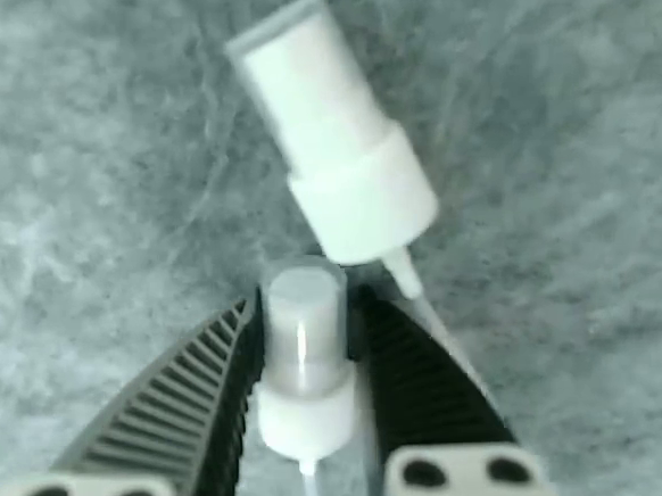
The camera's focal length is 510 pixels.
(1) the camera and the spot at pixel [439, 50] less than 5 centimetres apart?
Solution: Nope.
(2) Need the closer of the spot at pixel [577, 321] and the spot at pixel [477, 142] to the camera. Reply in plain English.
Solution: That would be the spot at pixel [477, 142].
(3) Is it the spot at pixel [412, 52] or the spot at pixel [14, 287] that's closer to the camera? Reply in plain English.
Solution: The spot at pixel [412, 52] is closer.
(4) camera to the spot at pixel [548, 164] distance pls
No need to be exact. Reply in plain English.
Solution: Close to 10 centimetres.
(5) What's the camera's distance to the spot at pixel [61, 13]? No need to be exact. Reply in plain English.
Solution: I'd estimate 8 centimetres.
